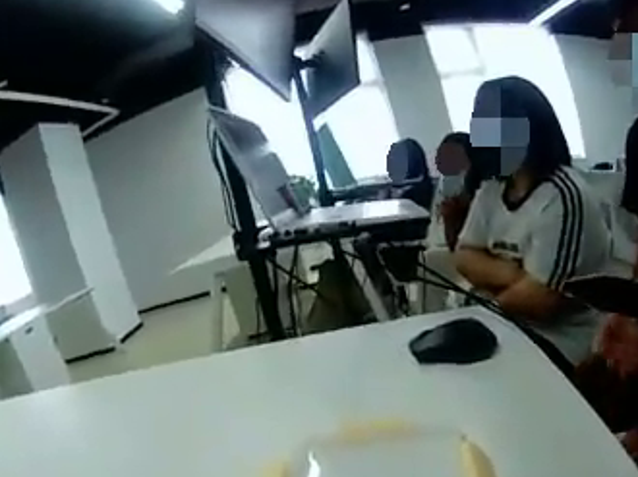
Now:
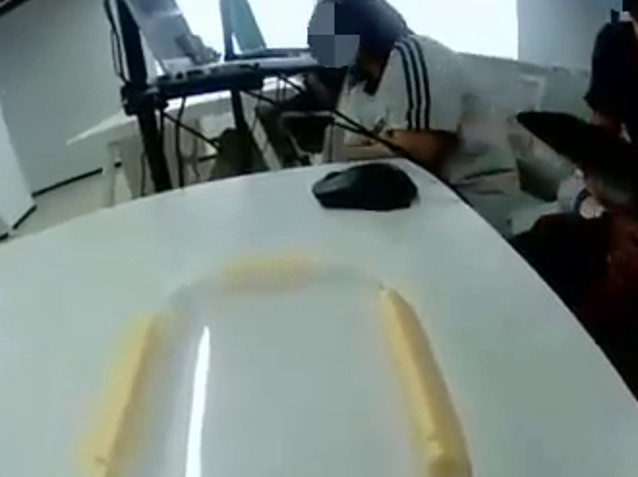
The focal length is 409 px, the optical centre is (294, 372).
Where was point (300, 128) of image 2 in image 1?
[393, 259]
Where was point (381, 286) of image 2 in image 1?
[463, 437]
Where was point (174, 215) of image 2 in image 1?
[289, 366]
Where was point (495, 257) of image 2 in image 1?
[559, 399]
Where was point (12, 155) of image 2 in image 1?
[119, 272]
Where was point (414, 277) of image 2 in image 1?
[491, 425]
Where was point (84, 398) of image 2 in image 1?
out of view
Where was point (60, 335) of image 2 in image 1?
[199, 467]
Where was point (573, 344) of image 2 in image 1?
[616, 470]
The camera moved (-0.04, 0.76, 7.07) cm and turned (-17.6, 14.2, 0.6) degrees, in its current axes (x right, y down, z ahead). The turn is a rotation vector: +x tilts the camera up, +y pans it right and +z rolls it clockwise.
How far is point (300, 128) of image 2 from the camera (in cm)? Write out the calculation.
Same point in image 1: (393, 259)
Lens distortion: too large to triangulate
Estimated depth ≈ 163.3 cm
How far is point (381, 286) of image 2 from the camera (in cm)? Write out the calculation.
Same point in image 1: (463, 437)
Lens distortion: too large to triangulate
Estimated depth ≈ 25.5 cm
